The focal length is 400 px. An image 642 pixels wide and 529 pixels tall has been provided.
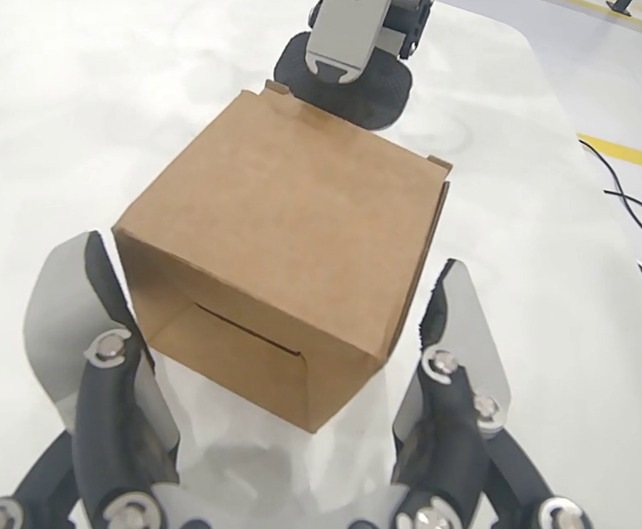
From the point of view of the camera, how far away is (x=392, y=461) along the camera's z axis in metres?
0.161

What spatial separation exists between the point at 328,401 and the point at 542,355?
139mm

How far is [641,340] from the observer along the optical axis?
235mm

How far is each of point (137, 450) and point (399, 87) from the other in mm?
159

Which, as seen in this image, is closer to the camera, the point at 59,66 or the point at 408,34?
the point at 408,34

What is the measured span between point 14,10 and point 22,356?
0.285 metres

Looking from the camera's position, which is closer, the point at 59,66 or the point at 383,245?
the point at 383,245

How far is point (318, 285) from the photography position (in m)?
0.099

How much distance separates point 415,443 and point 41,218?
19.2 cm

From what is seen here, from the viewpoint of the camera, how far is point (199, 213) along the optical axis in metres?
0.105

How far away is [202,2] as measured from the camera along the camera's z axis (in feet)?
1.098

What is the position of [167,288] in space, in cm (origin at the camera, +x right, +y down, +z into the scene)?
(-4.3, 0.7, 10.9)

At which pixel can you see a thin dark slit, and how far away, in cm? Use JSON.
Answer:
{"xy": [252, 332], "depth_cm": 10.9}

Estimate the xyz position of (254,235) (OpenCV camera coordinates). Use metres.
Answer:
(-0.017, -0.008, 0.105)

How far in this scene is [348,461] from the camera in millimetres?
157

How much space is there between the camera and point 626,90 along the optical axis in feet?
6.339

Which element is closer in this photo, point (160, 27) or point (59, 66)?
point (59, 66)

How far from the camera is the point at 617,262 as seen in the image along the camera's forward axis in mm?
270
